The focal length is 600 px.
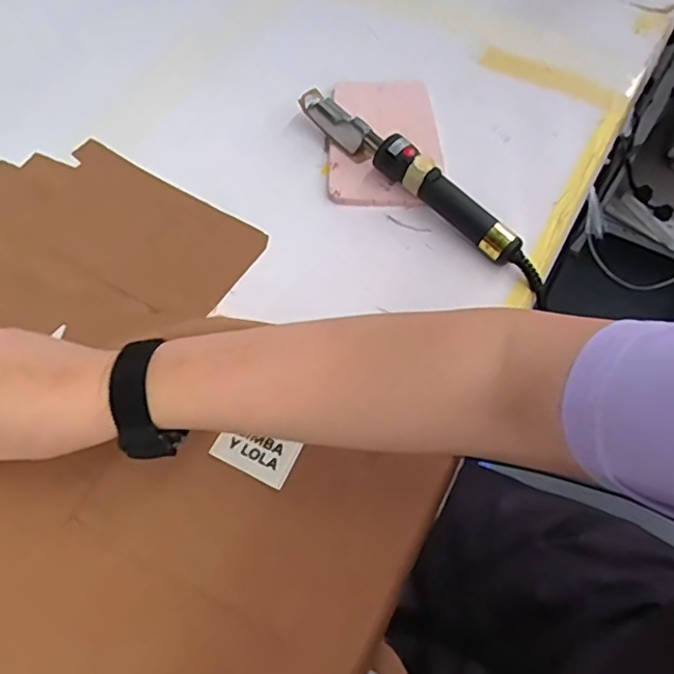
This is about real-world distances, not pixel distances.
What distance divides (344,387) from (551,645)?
0.285 meters

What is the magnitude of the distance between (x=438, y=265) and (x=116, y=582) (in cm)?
36.5

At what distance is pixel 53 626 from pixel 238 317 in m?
0.252

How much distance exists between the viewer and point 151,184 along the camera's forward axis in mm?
591

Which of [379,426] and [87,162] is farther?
[87,162]

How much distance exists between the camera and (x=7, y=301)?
0.514m

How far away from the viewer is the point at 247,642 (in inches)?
15.60

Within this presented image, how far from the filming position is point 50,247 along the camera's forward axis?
557 mm

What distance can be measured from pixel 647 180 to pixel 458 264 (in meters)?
1.229

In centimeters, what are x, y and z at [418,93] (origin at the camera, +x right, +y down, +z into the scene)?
(8.9, -26.8, 65.2)

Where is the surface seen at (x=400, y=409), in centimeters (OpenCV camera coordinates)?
(3.4, 3.8, 32.2)

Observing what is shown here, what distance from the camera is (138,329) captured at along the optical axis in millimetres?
502

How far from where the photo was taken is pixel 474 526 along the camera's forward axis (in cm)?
61.6

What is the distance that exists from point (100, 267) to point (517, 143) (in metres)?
0.443

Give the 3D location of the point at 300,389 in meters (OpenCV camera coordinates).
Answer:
(-0.019, 0.028, 0.320)

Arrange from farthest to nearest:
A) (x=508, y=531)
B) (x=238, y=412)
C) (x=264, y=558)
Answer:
(x=508, y=531) → (x=264, y=558) → (x=238, y=412)

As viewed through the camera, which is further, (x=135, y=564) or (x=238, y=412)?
(x=135, y=564)

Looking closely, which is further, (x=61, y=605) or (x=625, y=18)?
(x=625, y=18)

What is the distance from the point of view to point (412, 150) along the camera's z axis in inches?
21.89

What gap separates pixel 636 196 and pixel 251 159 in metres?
1.095

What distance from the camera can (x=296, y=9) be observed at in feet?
2.304

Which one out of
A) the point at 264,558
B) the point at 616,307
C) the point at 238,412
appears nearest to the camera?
the point at 238,412

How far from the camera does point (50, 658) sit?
1.206 ft
